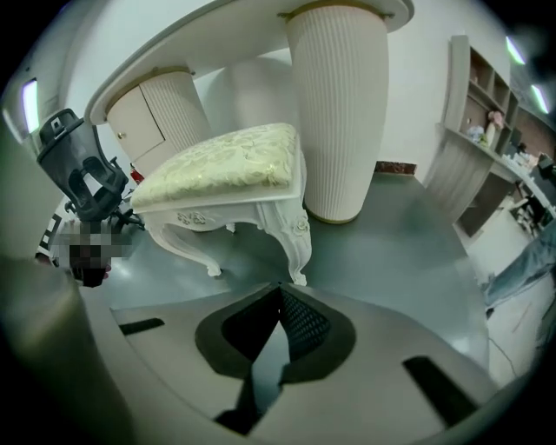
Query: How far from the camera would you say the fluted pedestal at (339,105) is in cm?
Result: Roughly 26.2 cm from the viewpoint.
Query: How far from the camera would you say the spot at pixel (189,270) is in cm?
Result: Roughly 54.9 cm from the viewpoint.
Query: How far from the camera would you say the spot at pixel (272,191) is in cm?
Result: Roughly 14.7 cm from the viewpoint.
